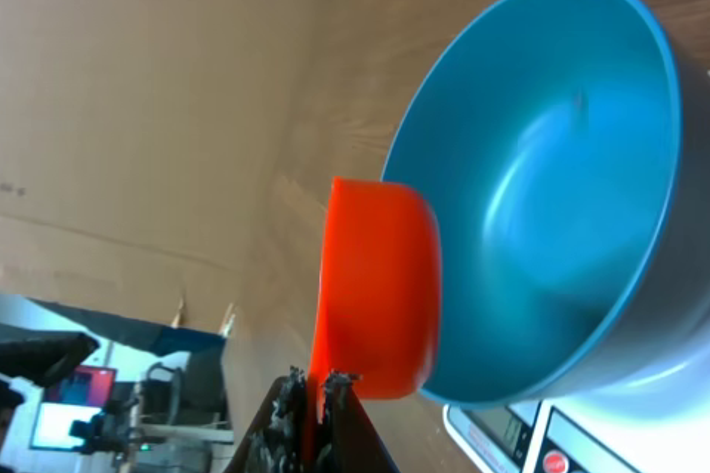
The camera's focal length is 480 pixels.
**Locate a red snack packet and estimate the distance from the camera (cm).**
The camera can't see the red snack packet from here.

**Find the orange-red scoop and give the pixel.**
<382, 288>

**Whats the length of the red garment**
No red garment in view, so I can't say.

